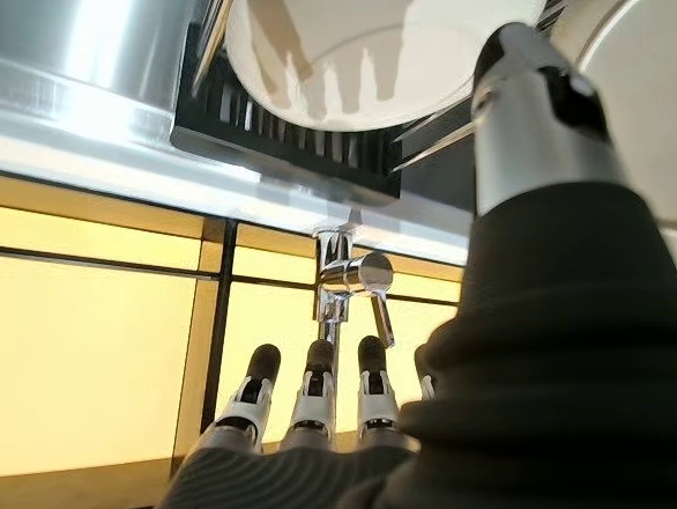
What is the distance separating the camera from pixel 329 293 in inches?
13.02

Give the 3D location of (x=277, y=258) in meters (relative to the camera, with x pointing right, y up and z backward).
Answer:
(-0.072, -0.005, -0.411)

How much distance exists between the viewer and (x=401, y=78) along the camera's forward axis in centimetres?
21.9

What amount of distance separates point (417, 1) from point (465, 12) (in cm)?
2.5

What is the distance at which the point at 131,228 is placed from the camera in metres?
0.339

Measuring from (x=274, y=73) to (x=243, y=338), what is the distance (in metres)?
0.270

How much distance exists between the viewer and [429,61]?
207 mm

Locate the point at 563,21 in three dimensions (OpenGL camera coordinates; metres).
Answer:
(0.108, 0.112, -0.174)

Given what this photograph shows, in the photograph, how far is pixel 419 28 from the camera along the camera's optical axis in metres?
0.182

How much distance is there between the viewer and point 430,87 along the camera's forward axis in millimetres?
228

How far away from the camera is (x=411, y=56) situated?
202mm

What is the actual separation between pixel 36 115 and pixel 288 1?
0.614ft

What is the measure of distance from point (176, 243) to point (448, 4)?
30.0cm

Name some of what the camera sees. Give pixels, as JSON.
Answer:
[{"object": "round plate", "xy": [369, 45]}]

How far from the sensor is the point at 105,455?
1.000ft
